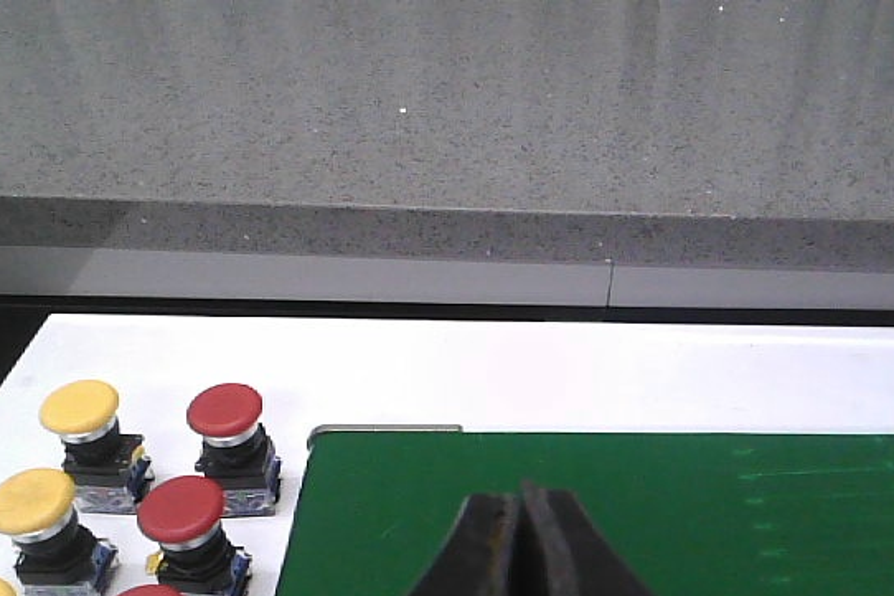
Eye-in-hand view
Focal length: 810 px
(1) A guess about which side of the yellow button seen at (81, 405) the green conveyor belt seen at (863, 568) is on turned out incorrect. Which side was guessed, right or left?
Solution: Left
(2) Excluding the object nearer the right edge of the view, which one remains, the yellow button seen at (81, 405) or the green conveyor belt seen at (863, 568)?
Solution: The yellow button
